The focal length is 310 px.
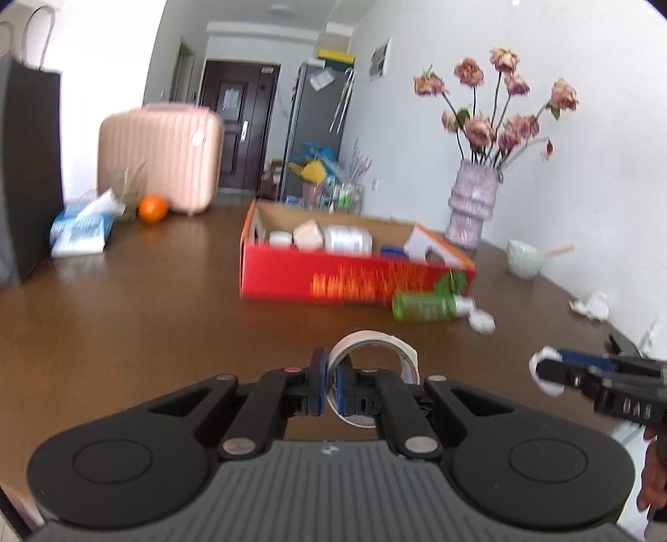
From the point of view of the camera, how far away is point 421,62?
4.735 feet

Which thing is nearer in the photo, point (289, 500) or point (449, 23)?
point (289, 500)

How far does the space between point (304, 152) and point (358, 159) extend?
29.12 inches

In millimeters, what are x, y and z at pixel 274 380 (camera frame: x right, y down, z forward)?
(-18, 32, 93)

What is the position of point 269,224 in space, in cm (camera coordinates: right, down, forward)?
(-11.5, -10.0, 56.0)

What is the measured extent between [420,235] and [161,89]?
3.236 metres

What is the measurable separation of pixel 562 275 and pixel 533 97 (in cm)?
58.3

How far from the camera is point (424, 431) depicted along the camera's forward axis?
6.4 centimetres

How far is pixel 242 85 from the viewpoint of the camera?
13.079 feet

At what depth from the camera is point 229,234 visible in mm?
573

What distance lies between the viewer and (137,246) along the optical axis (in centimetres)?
44.7

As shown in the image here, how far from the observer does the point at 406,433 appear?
2.51 inches

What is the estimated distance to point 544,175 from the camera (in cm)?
73.3

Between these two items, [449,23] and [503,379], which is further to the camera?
[449,23]

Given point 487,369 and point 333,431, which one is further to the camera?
point 487,369

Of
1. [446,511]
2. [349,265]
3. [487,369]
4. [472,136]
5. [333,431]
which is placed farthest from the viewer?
[472,136]

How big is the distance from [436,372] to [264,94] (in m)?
4.959

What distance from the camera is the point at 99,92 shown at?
1.834m

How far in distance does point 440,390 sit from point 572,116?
959 mm

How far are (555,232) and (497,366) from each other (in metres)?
0.625

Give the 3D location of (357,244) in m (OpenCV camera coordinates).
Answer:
(0.043, -0.058, 0.534)

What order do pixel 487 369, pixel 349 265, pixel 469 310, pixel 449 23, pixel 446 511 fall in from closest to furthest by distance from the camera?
pixel 446 511
pixel 487 369
pixel 349 265
pixel 469 310
pixel 449 23

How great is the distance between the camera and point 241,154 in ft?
14.661
